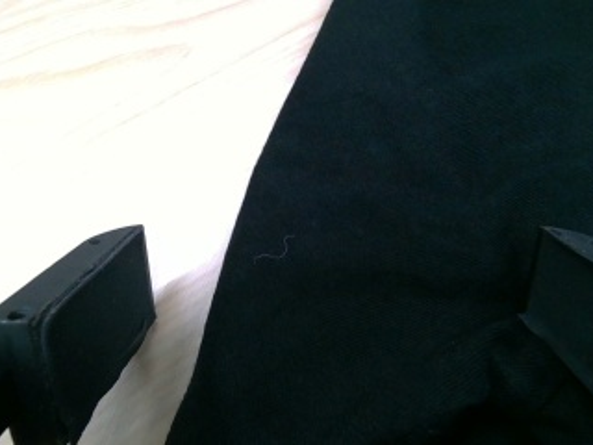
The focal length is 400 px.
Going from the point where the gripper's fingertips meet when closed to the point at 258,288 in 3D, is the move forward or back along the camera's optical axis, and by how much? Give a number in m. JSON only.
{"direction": "back", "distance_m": 0.023}

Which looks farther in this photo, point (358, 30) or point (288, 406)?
point (358, 30)

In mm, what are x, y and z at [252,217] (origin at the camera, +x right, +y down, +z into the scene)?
(-11, -1, 98)

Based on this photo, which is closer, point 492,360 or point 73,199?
point 492,360

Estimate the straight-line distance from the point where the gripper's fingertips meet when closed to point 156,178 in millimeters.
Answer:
56

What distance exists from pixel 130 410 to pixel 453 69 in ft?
0.423

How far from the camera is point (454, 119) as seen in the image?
0.115 meters

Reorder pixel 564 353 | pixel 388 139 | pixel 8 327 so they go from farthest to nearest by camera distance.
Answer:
pixel 388 139 > pixel 564 353 > pixel 8 327

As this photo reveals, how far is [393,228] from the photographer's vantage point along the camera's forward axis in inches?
3.84

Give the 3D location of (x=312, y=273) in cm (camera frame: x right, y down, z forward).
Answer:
(0.4, 1.2, 9.2)

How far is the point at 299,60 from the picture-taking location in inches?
5.44

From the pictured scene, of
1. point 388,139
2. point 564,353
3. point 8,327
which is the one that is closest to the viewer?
point 8,327

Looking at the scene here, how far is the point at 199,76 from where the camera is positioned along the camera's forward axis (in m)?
0.136

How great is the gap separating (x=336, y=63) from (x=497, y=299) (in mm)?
84

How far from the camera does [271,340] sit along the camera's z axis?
86mm

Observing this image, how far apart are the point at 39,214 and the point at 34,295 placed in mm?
61

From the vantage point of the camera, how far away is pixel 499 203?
101mm

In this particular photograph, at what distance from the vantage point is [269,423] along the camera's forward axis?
0.079m

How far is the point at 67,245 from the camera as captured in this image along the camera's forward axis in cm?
10.8

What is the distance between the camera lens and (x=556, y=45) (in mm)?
136

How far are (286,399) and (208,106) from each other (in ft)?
0.305

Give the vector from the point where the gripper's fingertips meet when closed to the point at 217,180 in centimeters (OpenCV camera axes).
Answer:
(-3.4, -2.0, 0.6)

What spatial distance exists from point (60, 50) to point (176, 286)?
0.327 feet

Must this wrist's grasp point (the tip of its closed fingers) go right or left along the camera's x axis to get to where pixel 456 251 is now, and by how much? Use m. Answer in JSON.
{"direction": "right", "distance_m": 0.027}

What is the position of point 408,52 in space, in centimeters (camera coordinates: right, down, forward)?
(3.6, -5.5, 12.9)

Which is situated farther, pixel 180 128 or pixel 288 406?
pixel 180 128

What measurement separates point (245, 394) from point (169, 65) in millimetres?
111
